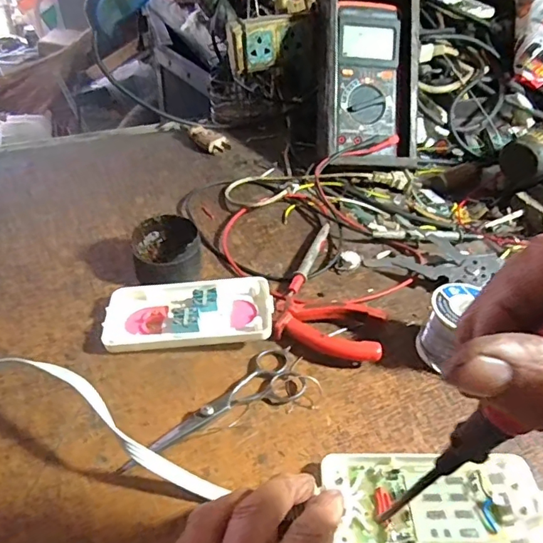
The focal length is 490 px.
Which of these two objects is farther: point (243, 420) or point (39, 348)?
point (39, 348)

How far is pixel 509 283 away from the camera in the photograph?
0.156m

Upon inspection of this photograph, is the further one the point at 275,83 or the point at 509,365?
the point at 275,83

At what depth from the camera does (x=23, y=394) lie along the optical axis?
335mm

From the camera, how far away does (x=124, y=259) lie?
1.477 feet

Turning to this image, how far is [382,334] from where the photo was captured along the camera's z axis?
0.402m

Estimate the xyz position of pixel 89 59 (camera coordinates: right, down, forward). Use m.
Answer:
(-0.686, -0.800, 1.861)

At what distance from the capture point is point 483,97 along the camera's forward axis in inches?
25.76

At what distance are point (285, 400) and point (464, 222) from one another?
0.972 ft

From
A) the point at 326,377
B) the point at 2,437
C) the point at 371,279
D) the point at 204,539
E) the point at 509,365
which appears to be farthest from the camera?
the point at 371,279

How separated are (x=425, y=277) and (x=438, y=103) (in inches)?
12.57

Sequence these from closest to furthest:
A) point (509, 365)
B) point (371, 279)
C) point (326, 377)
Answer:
1. point (509, 365)
2. point (326, 377)
3. point (371, 279)

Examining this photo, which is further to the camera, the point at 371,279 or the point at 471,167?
the point at 471,167

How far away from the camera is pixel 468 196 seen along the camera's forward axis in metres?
0.568

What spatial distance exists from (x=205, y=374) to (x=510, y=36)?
0.626 metres

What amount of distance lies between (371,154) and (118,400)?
38.3cm

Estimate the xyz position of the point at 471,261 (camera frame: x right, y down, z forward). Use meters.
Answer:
(0.179, -0.009, 0.441)

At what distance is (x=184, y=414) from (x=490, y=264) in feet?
0.951

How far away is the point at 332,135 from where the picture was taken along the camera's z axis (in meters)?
0.548

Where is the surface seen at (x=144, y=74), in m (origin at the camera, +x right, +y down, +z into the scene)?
(-0.450, -0.696, 1.745)

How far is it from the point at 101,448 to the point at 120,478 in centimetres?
2.6

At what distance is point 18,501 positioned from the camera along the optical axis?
281mm

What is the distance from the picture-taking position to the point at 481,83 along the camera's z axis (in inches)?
25.52
